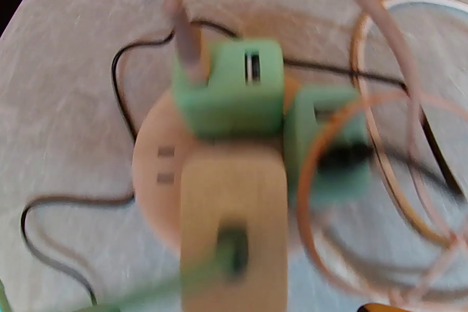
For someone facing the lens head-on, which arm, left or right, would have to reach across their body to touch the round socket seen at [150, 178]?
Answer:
left
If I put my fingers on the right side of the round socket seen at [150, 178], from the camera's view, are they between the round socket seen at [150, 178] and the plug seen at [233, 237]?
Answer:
yes
